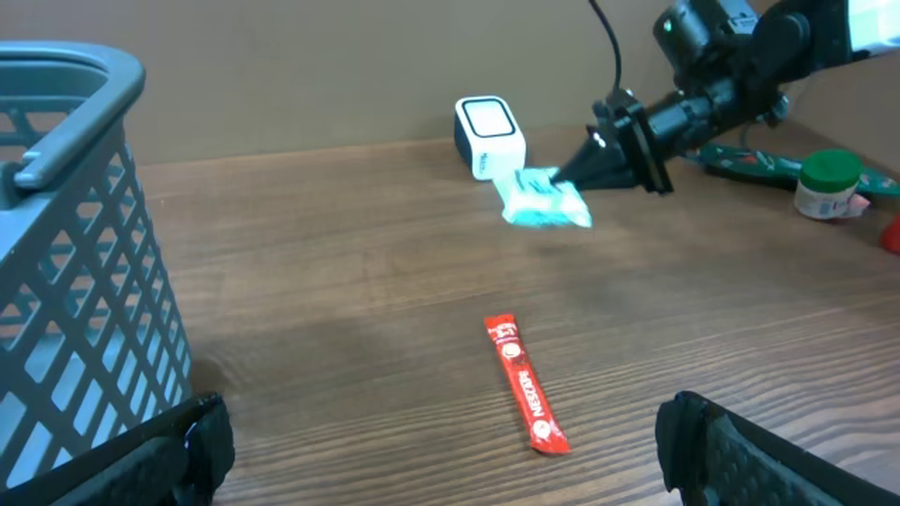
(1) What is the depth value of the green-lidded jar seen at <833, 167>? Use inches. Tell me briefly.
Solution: From the lens, the green-lidded jar seen at <833, 167> is about 25.8 in away.
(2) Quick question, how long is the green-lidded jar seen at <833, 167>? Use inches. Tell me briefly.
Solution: Judging from the image, the green-lidded jar seen at <833, 167> is about 4.0 in long.
